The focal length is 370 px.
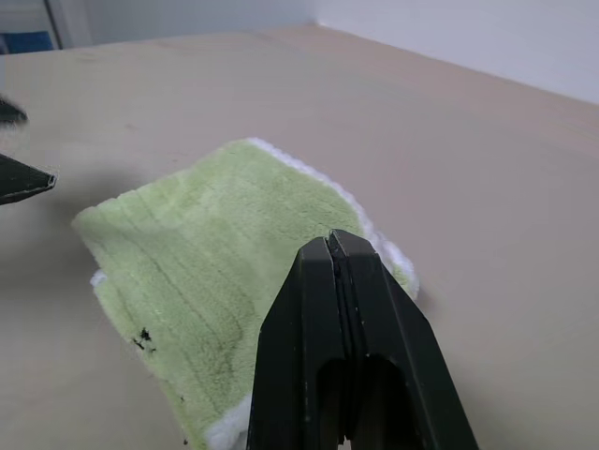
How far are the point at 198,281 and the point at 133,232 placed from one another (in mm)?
66

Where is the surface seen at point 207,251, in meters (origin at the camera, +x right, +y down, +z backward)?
(-0.040, 0.012, -0.168)

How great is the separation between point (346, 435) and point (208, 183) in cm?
16.6

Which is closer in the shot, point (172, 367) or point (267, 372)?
point (267, 372)

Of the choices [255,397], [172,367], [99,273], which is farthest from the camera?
[99,273]

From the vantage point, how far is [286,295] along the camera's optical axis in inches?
2.79

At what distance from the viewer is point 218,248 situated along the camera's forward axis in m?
0.17

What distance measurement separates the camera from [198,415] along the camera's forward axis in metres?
0.11

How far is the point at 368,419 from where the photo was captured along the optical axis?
6.3cm

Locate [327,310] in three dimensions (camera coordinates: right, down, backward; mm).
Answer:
(6, 15, -65)

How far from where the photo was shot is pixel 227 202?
0.20 m

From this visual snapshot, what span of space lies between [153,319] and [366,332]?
4.08 inches

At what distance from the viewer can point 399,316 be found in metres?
0.06

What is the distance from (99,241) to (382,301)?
17.3 cm

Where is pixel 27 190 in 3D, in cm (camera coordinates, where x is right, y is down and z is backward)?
(-11.4, -1.4, -15.5)

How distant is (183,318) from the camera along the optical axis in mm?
136

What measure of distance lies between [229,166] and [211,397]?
0.13 m

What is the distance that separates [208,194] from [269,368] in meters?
0.16

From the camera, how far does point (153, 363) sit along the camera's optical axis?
128 millimetres

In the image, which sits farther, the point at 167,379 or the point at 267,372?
the point at 167,379

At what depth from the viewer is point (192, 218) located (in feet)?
0.64

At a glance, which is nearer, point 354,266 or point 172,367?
point 354,266

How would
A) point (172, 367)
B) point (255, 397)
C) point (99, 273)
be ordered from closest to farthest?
1. point (255, 397)
2. point (172, 367)
3. point (99, 273)
